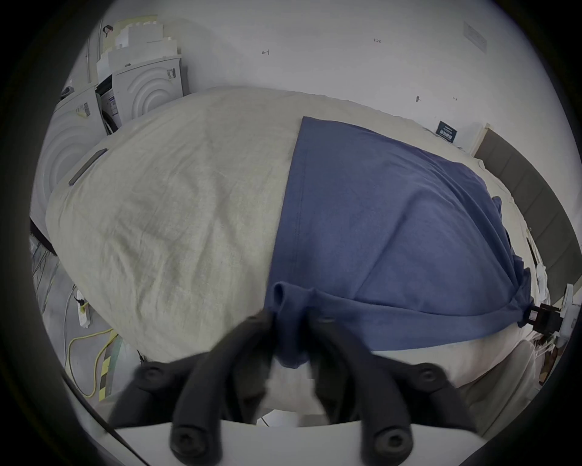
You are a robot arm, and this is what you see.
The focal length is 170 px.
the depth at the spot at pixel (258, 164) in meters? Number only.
0.226
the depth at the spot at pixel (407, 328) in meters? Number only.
0.128
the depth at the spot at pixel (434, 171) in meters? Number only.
0.294
